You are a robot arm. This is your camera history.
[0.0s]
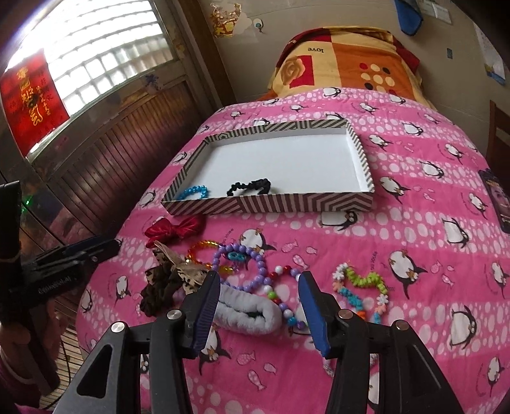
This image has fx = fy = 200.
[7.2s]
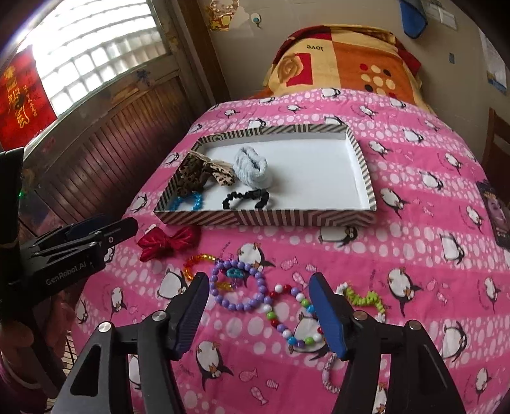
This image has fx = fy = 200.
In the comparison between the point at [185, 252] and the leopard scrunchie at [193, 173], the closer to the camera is the point at [185, 252].
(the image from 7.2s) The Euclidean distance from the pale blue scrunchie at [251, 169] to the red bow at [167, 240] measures 16.5 cm.
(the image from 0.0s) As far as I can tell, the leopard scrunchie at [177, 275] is 22.3 cm from the camera.
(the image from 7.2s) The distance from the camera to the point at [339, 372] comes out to 13.1 cm.
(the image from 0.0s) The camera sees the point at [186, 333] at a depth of 6.4 cm.
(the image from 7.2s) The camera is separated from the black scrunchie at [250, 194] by 30.2 cm.
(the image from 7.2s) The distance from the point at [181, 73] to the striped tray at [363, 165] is 72.5 cm.
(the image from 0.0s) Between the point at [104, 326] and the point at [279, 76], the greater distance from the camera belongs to the point at [279, 76].
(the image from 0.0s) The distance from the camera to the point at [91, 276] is 29.3 cm.
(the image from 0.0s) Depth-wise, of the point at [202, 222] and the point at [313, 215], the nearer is the point at [313, 215].
